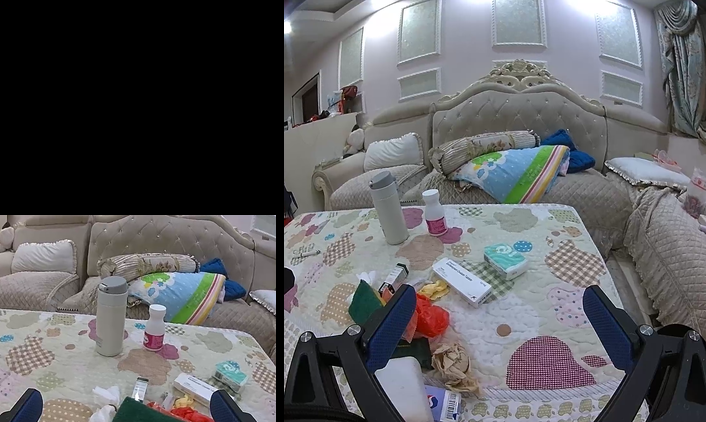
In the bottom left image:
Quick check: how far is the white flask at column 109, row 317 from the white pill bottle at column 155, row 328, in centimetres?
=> About 12 centimetres.
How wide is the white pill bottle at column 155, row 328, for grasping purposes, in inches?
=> I'd put it at 2 inches.
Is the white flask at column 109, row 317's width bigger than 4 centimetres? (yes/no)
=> Yes.
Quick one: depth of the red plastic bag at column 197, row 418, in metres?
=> The camera is 0.25 metres from the red plastic bag at column 197, row 418.
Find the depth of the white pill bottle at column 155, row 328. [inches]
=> Looks like 18 inches.
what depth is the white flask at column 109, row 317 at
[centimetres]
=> I'd say 40 centimetres.
